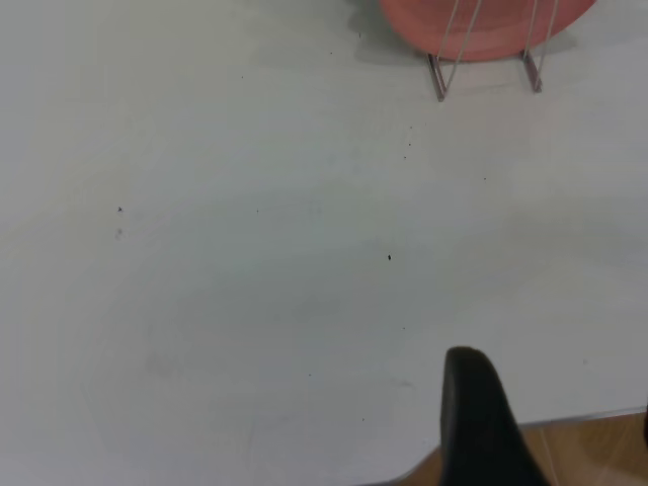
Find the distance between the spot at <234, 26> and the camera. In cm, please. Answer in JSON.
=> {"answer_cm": 55.9}
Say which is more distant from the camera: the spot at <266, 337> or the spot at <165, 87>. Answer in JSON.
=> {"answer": "spot at <165, 87>"}
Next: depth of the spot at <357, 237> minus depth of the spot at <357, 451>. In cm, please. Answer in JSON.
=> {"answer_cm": 7.5}
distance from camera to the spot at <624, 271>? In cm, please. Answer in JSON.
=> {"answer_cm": 42.7}
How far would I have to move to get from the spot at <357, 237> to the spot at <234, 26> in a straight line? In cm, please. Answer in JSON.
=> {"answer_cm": 24.7}
